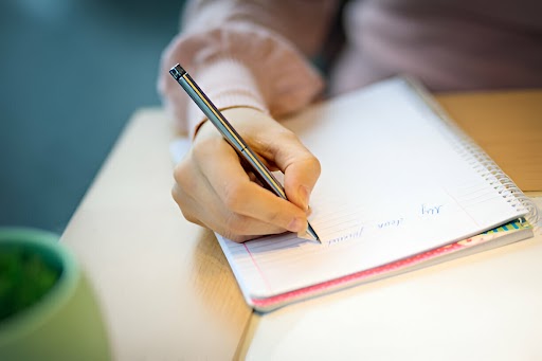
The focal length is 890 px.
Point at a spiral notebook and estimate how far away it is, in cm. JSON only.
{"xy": [382, 199], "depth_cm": 52.8}
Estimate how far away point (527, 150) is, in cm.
59.2
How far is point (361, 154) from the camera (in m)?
0.579
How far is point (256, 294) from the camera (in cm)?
47.4
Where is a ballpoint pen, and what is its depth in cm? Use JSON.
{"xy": [231, 134], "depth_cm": 50.4}
